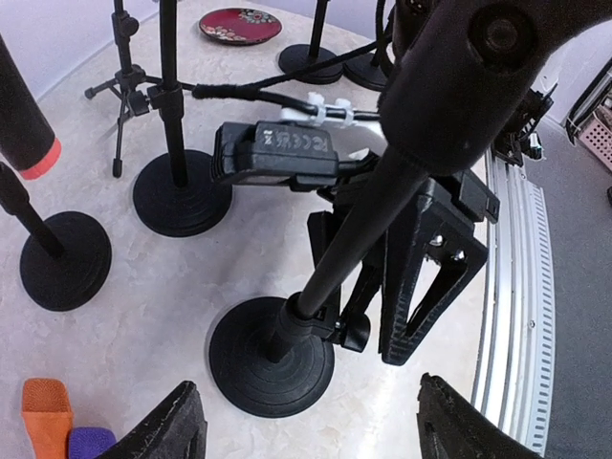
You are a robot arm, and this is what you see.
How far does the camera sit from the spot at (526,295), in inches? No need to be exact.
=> The spot at (526,295) sits about 15 in away.
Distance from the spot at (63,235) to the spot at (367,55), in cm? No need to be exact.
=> Approximately 57 cm.
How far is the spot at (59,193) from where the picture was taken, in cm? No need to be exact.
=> Roughly 33 cm.
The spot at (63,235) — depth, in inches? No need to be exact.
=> 11 in or so.
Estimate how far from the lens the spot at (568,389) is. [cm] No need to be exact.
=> It's roughly 32 cm from the lens.
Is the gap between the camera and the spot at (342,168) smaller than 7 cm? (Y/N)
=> N
